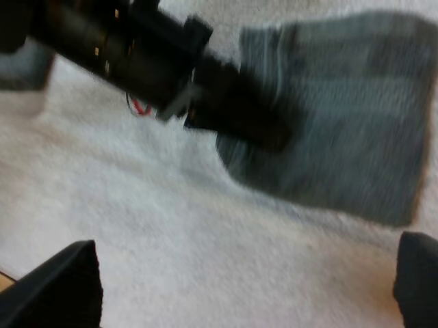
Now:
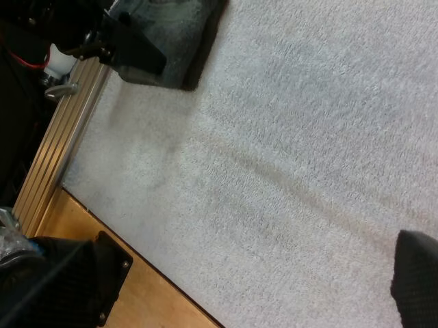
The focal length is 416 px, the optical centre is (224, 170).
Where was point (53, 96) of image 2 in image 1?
out of view
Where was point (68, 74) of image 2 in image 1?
out of view
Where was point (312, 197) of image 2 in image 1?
[173, 184]
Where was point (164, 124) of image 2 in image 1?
[18, 131]
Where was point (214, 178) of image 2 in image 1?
[77, 179]
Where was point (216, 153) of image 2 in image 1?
[76, 154]
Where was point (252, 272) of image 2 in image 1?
[123, 266]
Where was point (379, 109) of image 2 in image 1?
hidden
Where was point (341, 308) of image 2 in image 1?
[206, 280]
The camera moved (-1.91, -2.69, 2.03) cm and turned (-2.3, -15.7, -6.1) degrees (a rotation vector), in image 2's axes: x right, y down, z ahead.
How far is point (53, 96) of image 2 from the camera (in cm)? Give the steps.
Same point in image 1: out of view, so can't triangulate
Estimated depth: about 65.8 cm
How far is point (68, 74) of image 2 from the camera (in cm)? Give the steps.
Same point in image 1: out of view, so can't triangulate
Estimated depth: about 67.7 cm
